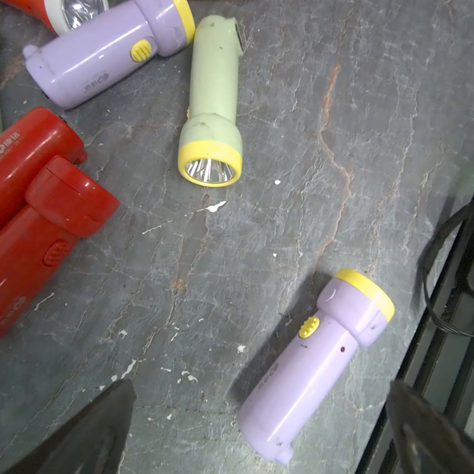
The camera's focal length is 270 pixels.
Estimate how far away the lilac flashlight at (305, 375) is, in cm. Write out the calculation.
Actual size ≈ 11.9 cm
Edge pixels: (253, 447), (373, 282)
Size in pixels = sqrt((373 - 253)^2 + (447 - 282)^2) = 204 px
Depth = focal length * actual size / size in pixels = 270 * 11.9 / 204 = 15.8 cm
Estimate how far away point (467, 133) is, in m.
0.26
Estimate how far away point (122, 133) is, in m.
0.21
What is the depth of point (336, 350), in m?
0.17
